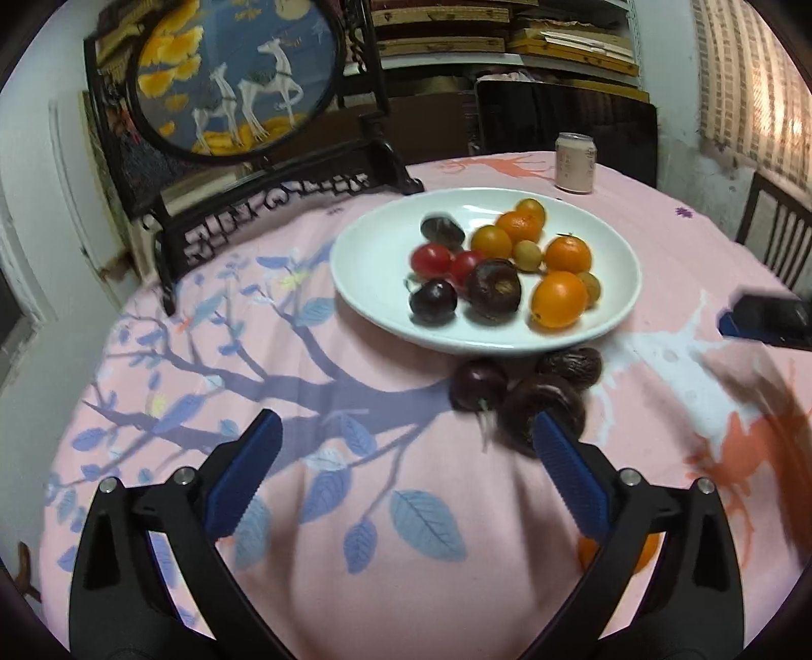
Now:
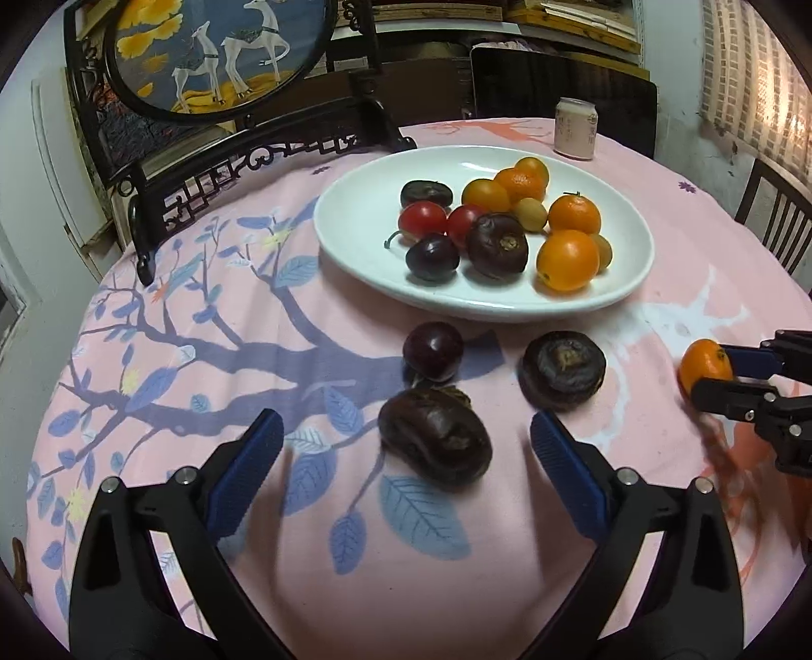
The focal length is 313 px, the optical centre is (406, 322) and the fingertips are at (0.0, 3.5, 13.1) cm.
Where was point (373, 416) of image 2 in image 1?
[386, 442]
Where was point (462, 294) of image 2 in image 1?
[460, 334]
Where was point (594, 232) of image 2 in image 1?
[584, 270]
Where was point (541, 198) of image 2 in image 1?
[537, 239]
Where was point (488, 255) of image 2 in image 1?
[484, 298]
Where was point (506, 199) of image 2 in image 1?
[508, 241]
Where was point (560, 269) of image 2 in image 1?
[550, 309]
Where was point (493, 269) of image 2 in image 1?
[489, 311]
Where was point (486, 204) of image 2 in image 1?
[487, 249]
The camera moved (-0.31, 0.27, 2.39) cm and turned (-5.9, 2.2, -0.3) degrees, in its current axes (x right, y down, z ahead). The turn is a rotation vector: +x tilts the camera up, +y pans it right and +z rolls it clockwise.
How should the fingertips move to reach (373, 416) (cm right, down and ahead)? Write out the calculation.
In image 1: (386, 442)
Lens distortion: too large to triangulate
Depth ≈ 13.8 cm
Right of the camera ≈ -1.5 cm
Down from the camera ≈ 4.3 cm
From the fingertips = (right, down, depth) - fingertips = (-1.5, 4.3, 13.8) - (0.0, 3.5, 13.1) = (-1.5, 0.8, 0.7) cm
Between the fingers? maybe
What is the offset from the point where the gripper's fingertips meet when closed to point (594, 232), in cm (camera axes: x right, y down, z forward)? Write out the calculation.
In image 1: (584, 270)
Lens distortion: too large to triangulate
Depth ≈ 18.4 cm
Right of the camera ≈ 13.2 cm
Down from the camera ≈ -6.3 cm
From the fingertips = (right, down, depth) - fingertips = (13.2, -6.3, 18.4) - (0.0, 3.5, 13.1) = (13.2, -9.8, 5.3) cm
Between the fingers? no
